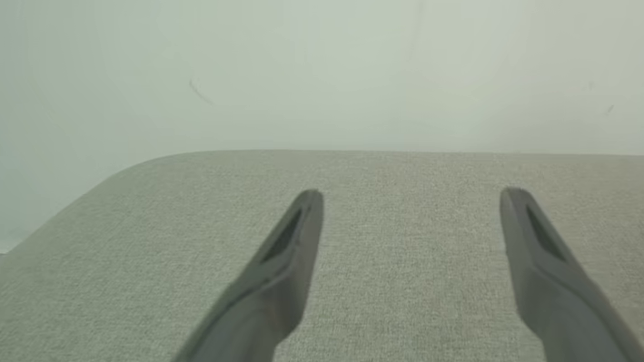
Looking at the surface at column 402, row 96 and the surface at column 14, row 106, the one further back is the surface at column 14, row 106.
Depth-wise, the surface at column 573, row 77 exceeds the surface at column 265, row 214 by 19 cm.
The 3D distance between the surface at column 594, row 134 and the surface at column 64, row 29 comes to 77 cm.
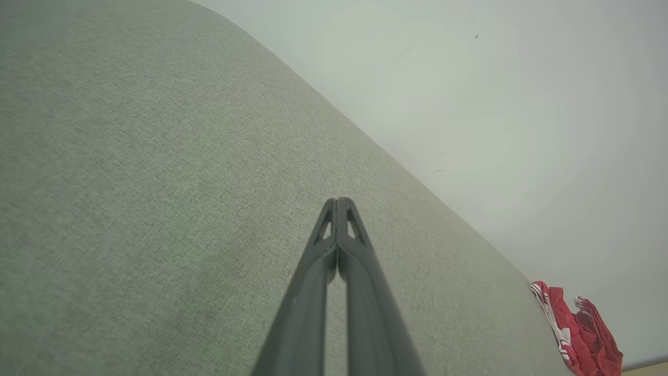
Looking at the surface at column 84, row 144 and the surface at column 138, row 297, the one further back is the surface at column 84, row 144.
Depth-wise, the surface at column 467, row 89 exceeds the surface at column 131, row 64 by 33 cm.
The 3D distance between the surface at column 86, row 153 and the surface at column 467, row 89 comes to 63 cm.
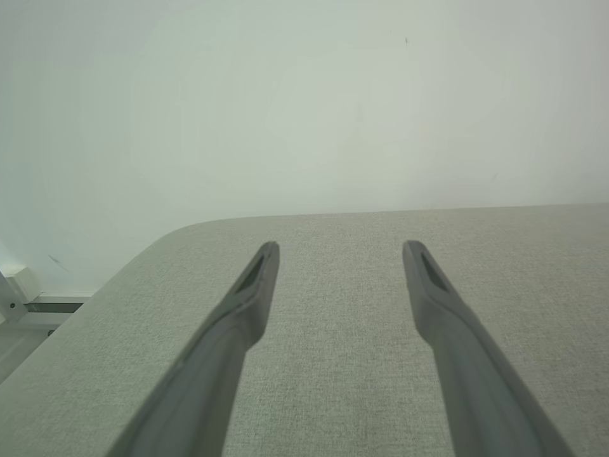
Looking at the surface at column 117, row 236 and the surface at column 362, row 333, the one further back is the surface at column 117, row 236.
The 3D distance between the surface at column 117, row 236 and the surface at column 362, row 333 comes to 73 cm.
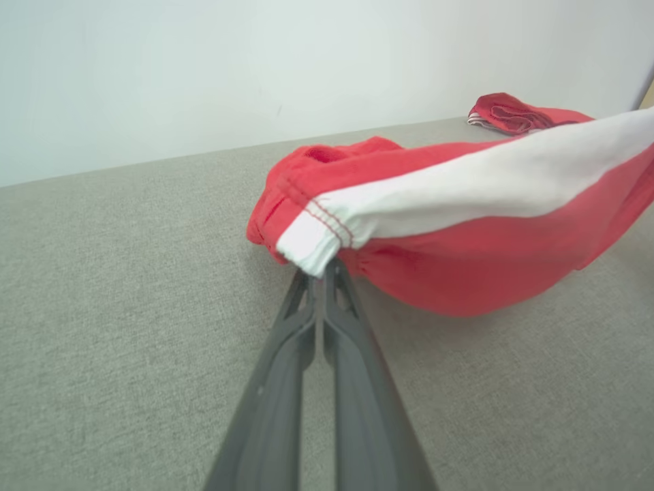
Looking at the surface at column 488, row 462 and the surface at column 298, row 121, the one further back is the surface at column 298, row 121.
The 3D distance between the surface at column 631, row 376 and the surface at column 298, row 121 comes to 61 cm.
